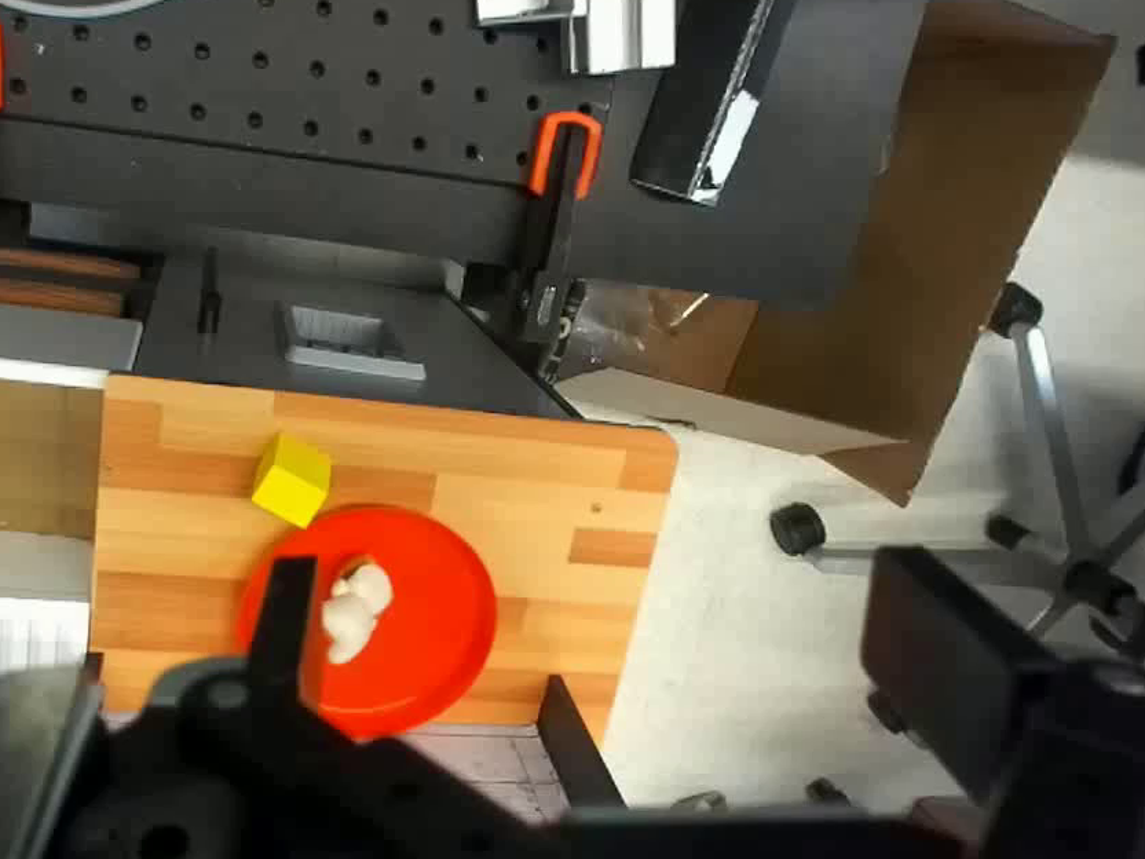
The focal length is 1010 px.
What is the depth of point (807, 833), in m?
0.10
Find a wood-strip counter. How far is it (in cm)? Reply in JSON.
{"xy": [496, 476], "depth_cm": 70.3}
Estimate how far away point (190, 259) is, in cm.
119.4
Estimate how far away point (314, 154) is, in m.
0.47
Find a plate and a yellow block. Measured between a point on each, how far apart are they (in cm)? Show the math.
Plate: pixel (436, 635), depth ≈ 73.4 cm
Yellow block: pixel (291, 481), depth ≈ 63.5 cm
Gap in the image plane ≈ 14.6 cm
Depth gap = 73.4 − 63.5 = 9.9 cm
Total distance = √(gap in the image plane² + depth gap²) = √(14.6² + 9.9²) = 17.6 cm
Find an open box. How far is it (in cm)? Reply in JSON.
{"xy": [972, 158], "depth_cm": 99.1}
